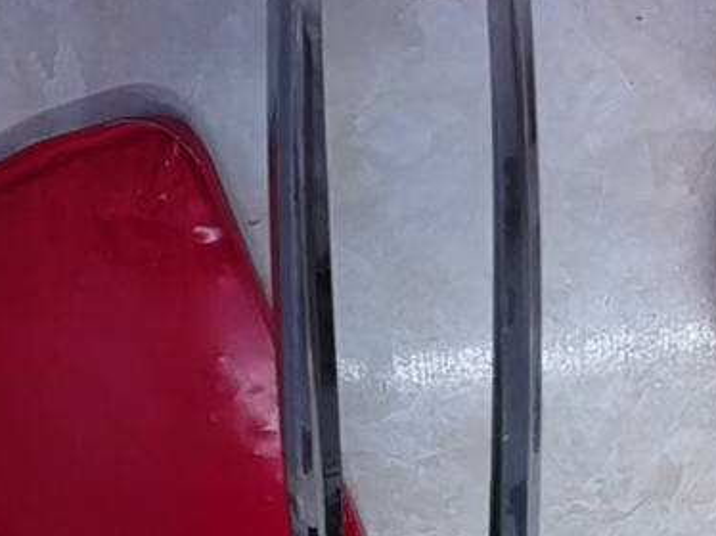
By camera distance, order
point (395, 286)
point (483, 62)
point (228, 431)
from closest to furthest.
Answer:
point (483, 62)
point (395, 286)
point (228, 431)

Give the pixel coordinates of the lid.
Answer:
(62, 370)

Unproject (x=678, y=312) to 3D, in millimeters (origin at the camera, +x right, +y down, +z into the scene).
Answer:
(101, 15, 198)

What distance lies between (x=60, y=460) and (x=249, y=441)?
0.08 metres

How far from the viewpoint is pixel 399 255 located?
202mm

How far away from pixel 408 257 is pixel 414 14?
2.80 inches

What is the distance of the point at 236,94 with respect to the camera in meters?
0.19

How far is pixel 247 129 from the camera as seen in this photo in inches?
7.64

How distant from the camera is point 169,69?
0.19 metres

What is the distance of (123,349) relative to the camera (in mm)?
221

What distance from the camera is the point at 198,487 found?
238mm

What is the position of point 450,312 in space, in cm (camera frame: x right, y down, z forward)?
(2.8, 1.4, 20.6)

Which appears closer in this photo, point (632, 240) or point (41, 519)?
point (632, 240)

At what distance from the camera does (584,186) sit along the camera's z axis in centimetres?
18.9

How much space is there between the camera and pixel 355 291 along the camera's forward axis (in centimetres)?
20.7

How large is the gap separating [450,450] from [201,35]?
15.5 centimetres

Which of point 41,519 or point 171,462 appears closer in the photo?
point 171,462

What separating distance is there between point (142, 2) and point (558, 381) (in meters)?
0.17
